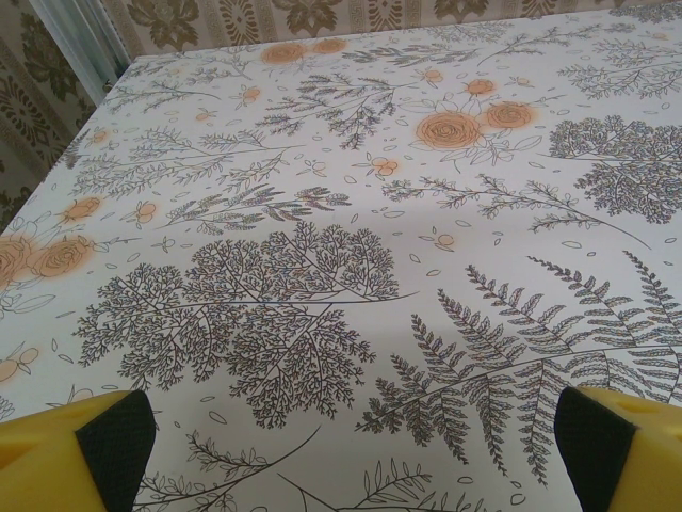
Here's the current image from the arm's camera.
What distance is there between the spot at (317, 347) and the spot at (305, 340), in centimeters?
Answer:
~0.6 cm
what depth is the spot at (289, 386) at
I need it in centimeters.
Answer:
Roughly 17.0 cm.
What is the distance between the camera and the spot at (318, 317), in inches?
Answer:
Estimated at 7.5 in.
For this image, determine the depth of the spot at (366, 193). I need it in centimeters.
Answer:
23.8 cm, roughly.
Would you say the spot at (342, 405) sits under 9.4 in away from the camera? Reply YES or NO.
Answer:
YES
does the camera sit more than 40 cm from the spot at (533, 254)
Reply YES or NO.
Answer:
NO
